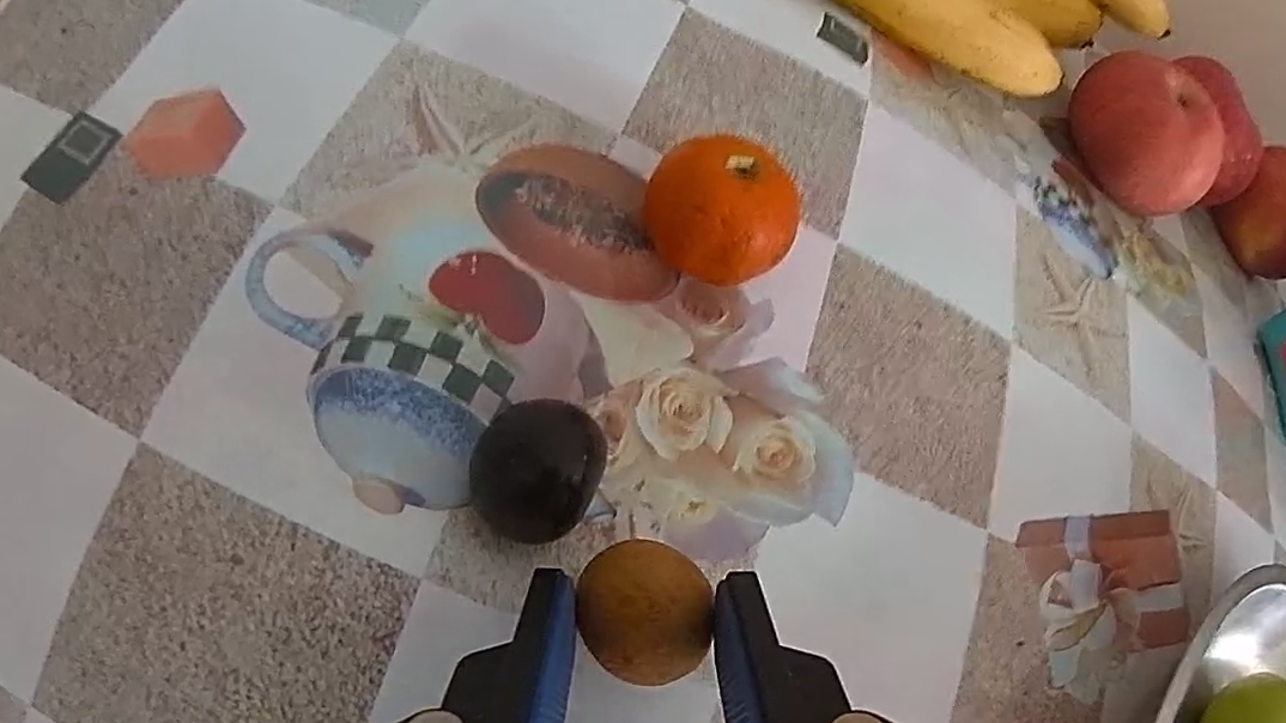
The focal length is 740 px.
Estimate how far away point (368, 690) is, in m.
0.124
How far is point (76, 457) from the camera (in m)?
0.117
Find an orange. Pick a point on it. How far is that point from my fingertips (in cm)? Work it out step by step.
Where the fingertips would meet: pixel (634, 587), depth ≈ 13.1 cm
Orange: pixel (719, 204), depth ≈ 15.3 cm
Ahead = object depth - fingertip depth = 15.3 - 13.1 = 2.2 cm
Right of the fingertips ≈ 1.8 cm
Down from the fingertips ≈ -7.6 cm
Distance = √(ahead² + right² + down²) = √(2.2² + 1.8² + (-7.6)²) = 8.1 cm
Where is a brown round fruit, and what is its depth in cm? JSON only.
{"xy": [645, 603], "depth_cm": 12.4}
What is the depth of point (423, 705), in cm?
12.6
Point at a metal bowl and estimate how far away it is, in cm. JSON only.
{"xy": [1244, 631], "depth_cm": 19.3}
